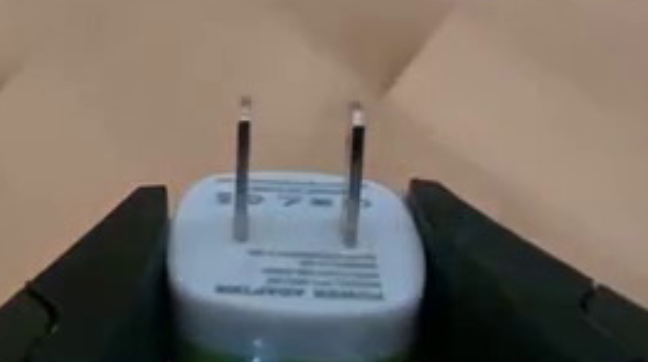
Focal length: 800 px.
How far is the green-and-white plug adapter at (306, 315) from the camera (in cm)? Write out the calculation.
Actual size ~ 2.5 cm
Edges: (176, 315), (415, 315)
Size in pixels = 415 - 176 = 239 px
Depth = focal length * actual size / size in pixels = 800 * 2.5 / 239 = 8.4 cm
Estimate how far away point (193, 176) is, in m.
0.288
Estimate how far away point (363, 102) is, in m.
0.293
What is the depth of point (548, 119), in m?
0.287
